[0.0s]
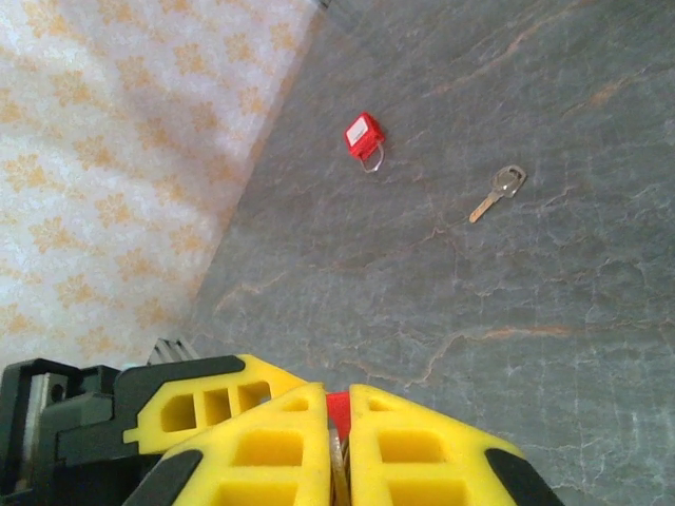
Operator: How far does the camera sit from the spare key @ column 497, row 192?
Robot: 31.4 centimetres.
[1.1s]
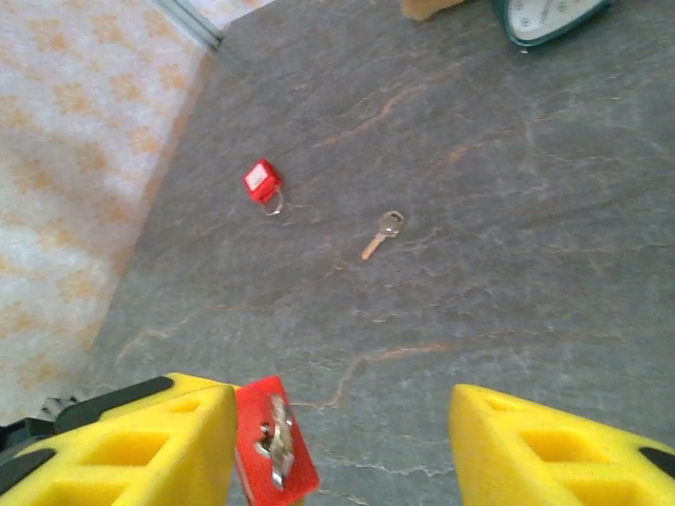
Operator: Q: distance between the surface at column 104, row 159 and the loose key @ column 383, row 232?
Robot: 57.8 centimetres.
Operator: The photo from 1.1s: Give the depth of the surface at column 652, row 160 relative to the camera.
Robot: 26.7 centimetres.
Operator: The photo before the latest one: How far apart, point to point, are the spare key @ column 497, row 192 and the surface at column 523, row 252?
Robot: 5.7 centimetres.
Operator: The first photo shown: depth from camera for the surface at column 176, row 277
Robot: 73.7 centimetres.
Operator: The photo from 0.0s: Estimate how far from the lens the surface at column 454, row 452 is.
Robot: 6.4 centimetres.
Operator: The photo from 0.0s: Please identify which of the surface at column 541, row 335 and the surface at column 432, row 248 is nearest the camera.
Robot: The surface at column 541, row 335.
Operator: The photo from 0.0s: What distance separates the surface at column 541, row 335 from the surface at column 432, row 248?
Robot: 11.6 centimetres.
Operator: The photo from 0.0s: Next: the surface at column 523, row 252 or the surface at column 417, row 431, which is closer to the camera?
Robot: The surface at column 417, row 431.
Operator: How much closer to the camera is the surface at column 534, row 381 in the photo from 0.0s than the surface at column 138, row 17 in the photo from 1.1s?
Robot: 49.2 centimetres.
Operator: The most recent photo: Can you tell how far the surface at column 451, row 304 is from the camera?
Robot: 31.4 centimetres.
